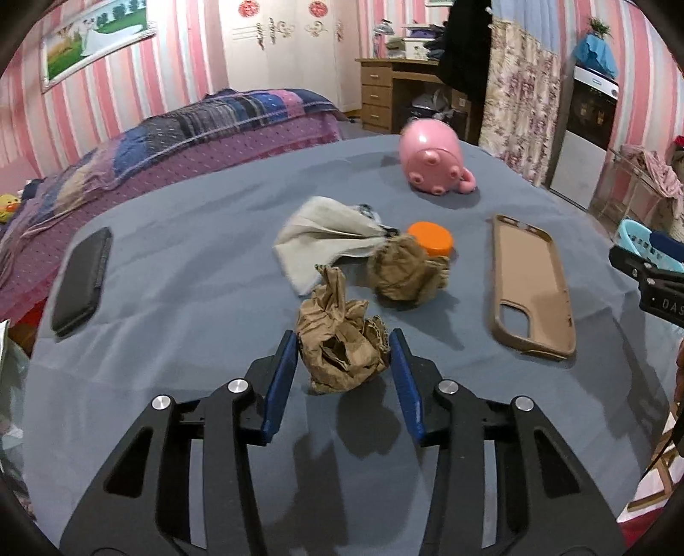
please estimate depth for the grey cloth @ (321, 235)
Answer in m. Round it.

0.20 meters

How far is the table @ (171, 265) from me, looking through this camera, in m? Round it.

0.20 meters

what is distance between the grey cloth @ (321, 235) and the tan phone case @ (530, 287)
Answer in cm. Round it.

17 centimeters

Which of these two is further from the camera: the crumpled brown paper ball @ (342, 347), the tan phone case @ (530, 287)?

the tan phone case

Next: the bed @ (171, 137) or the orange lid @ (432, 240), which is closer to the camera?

the orange lid

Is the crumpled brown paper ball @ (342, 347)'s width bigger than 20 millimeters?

yep

